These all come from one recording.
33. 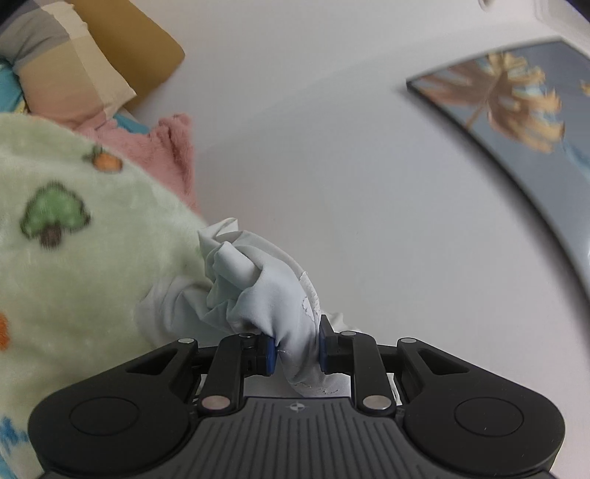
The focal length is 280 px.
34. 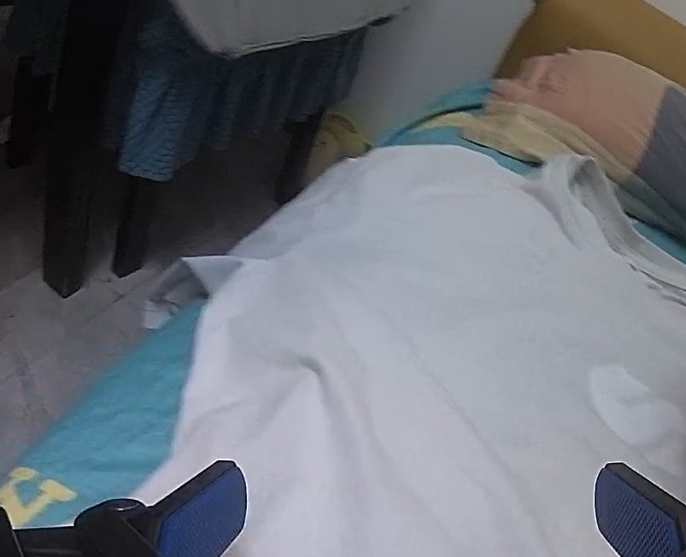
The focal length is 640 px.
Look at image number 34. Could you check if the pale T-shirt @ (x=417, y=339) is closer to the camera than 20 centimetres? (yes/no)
no
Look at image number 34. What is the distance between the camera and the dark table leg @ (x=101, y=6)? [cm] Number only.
55.8
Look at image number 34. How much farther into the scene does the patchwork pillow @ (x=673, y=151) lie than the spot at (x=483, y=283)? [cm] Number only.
17.6
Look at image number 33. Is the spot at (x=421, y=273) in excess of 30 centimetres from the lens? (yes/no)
yes
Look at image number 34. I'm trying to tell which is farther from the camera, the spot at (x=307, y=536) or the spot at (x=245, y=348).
spot at (x=245, y=348)
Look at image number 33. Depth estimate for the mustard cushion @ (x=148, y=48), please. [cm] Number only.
53.8
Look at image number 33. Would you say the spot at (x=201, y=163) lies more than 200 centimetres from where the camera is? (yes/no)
no
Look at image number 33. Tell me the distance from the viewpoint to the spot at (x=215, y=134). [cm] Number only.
98.8
